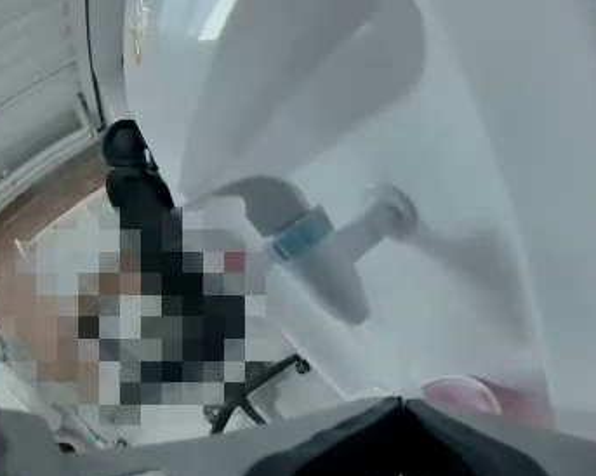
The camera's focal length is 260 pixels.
In this image, the depth of the taps seen at (341, 245) is roughly 0.096 m.
Along the depth axis, the spot at (381, 282) lies beyond the spot at (379, 28) by 0.081 m.
Seen from the camera, the spot at (291, 193) lies at a depth of 0.091 m.
The distance from the camera to the spot at (464, 289) is 0.100 m.
Seen from the camera, the spot at (197, 145) lies at a depth of 0.182 m.
